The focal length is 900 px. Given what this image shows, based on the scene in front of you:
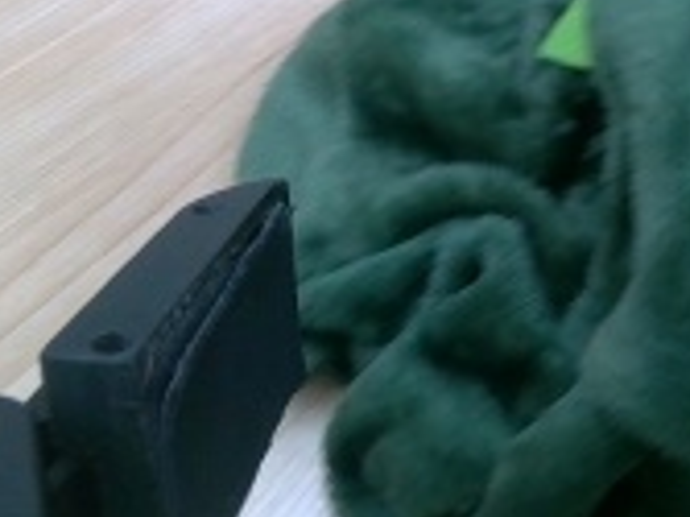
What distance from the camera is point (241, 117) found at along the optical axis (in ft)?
0.79

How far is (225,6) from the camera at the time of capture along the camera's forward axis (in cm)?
25.9

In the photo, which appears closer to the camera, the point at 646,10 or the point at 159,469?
the point at 159,469

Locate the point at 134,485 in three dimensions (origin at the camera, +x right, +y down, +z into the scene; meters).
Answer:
(-0.015, 0.017, 0.073)

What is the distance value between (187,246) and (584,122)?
117 millimetres

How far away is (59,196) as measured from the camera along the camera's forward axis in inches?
9.33

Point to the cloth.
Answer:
(617, 291)

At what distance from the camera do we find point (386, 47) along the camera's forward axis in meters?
0.20

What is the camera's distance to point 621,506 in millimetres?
148

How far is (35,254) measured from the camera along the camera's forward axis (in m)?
0.23

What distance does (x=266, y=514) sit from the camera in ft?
0.65

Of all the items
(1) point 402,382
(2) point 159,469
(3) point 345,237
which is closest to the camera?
(2) point 159,469

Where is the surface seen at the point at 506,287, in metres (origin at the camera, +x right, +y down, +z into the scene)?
(0.031, 0.005, 0.168)

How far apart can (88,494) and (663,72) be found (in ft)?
0.36

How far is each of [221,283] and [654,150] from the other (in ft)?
0.27

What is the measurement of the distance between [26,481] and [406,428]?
0.11m

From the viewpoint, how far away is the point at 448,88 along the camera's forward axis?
188 mm

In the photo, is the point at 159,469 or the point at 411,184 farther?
the point at 411,184
